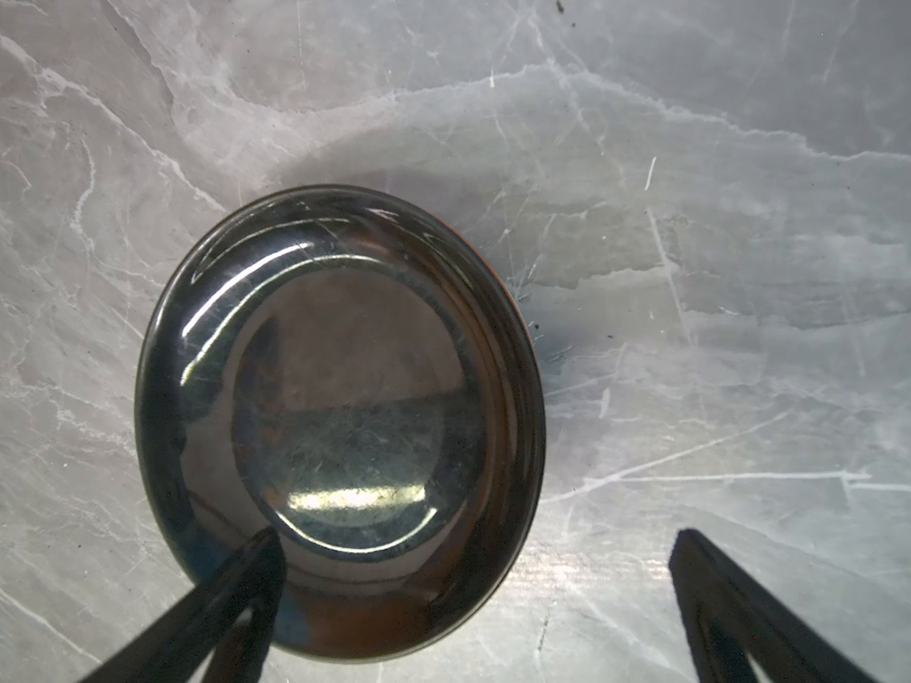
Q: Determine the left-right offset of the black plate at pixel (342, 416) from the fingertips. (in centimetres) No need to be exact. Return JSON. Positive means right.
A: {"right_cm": -5}
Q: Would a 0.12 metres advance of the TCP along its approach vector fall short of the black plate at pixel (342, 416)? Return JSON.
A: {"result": false}
